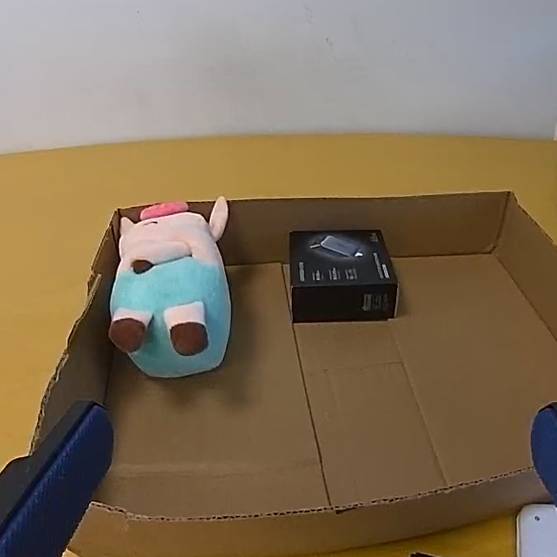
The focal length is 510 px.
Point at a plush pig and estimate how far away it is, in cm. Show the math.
Position in the image: (171, 287)
Edges: (111, 290), (228, 286)
Size in the image = √((228 - 111)² + (290 - 286)²) = 117 px
Physical size ≈ 9.2 cm
Distance = focal length × physical size / size in the image = 510 × 9.2 / 117 = 40.1 cm
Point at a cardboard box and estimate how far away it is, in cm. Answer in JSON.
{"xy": [327, 437], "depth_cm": 36.7}
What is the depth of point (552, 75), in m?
1.004
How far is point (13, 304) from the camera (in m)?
0.484
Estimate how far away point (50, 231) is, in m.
0.625
